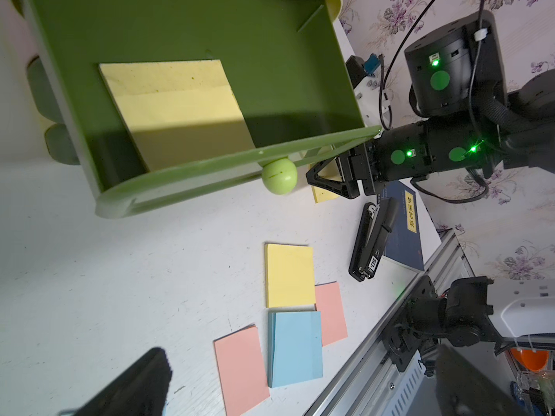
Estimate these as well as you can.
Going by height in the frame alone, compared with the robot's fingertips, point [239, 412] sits lower.
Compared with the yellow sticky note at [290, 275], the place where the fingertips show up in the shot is lower.
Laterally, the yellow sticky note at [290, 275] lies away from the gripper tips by 0.024m to the left.
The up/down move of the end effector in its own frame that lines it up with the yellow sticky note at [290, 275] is 0.153m down.
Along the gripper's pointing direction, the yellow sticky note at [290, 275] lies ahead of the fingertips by 0.228m.
